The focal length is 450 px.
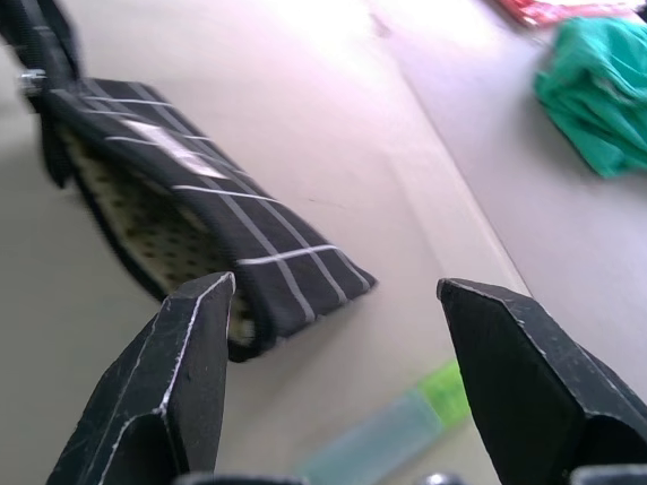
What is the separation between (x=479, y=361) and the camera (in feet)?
0.283

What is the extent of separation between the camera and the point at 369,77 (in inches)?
14.87

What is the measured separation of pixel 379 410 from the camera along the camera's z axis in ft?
0.737

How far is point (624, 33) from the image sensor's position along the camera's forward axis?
1.196 feet

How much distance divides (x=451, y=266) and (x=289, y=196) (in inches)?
4.53

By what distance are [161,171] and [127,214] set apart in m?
0.041

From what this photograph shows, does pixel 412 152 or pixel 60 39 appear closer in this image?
pixel 60 39

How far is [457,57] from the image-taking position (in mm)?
423

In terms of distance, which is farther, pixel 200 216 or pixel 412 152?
pixel 412 152

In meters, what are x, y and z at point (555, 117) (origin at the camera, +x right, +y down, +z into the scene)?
(0.198, -0.107, 0.386)

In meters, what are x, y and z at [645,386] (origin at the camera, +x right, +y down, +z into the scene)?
(0.190, 0.085, 0.270)

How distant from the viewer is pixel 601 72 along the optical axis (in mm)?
342

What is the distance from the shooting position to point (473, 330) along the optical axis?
0.293 ft

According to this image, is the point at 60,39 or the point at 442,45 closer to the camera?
the point at 60,39

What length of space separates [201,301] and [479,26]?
485 mm

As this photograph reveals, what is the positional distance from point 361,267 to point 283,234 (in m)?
0.078

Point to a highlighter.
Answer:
(394,431)

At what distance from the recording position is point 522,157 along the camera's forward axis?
14.36 inches
